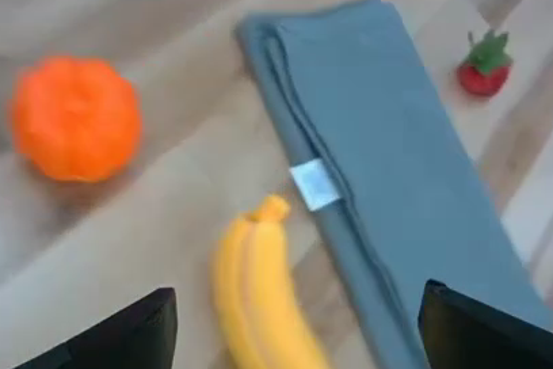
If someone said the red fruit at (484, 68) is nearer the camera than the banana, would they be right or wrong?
wrong
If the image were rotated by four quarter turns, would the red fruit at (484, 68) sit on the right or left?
right
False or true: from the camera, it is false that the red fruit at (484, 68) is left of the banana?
true
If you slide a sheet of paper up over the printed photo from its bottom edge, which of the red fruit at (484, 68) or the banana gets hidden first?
the banana
